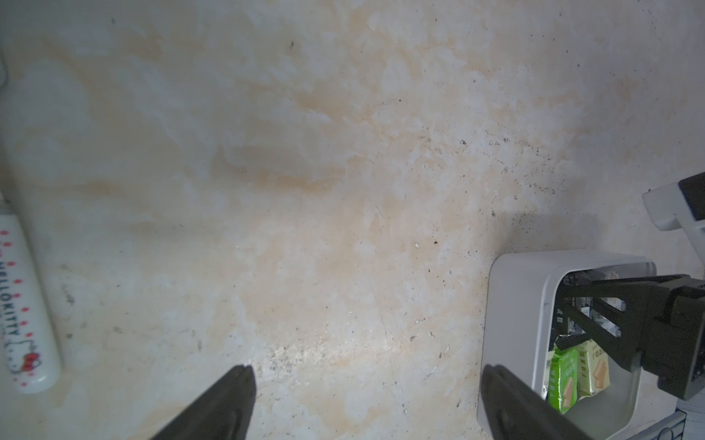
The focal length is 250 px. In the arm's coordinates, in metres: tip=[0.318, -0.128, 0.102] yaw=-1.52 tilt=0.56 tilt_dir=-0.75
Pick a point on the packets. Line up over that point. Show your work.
Packets: at (564, 373)
Where the gripper would land: (304, 289)
Gap right in the picture ≈ 0.256 m
Gap up in the picture ≈ -0.106 m
Picture right, in the arm's axes = (cos(yaw), sin(yaw)) = (cos(-1.52), sin(-1.52)) = (0.051, -0.999)
Picture up, in the arm's axes = (-sin(yaw), cos(yaw)) = (0.999, 0.051)
Move = gap right × picture right + gap up × picture up = 0.256 × (0.051, -0.999) + (-0.106) × (0.999, 0.051) = (-0.093, -0.261) m
Goal = tip + move = (0.318, -0.128) + (-0.093, -0.261) = (0.225, -0.389) m
Length of the move = √((-0.093)² + (-0.261)²) = 0.277 m
Lined up before the move (within 0.02 m)? 0.277 ≥ 0.02, so no
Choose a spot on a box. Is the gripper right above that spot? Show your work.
Box: at (511, 304)
Where the gripper would land: (304, 289)
Gap right in the picture ≈ 0.180 m
Gap up in the picture ≈ -0.028 m
Picture right, in the arm's axes = (cos(yaw), sin(yaw)) = (cos(-1.52), sin(-1.52)) = (0.051, -0.999)
Picture up, in the arm's axes = (-sin(yaw), cos(yaw)) = (0.999, 0.051)
Move = gap right × picture right + gap up × picture up = 0.180 × (0.051, -0.999) + (-0.028) × (0.999, 0.051) = (-0.019, -0.181) m
Goal = tip + move = (0.318, -0.128) + (-0.019, -0.181) = (0.299, -0.309) m
Length of the move = √((-0.019)² + (-0.181)²) = 0.182 m
Lined up (within 0.02 m)? 0.182 ≥ 0.02, so no
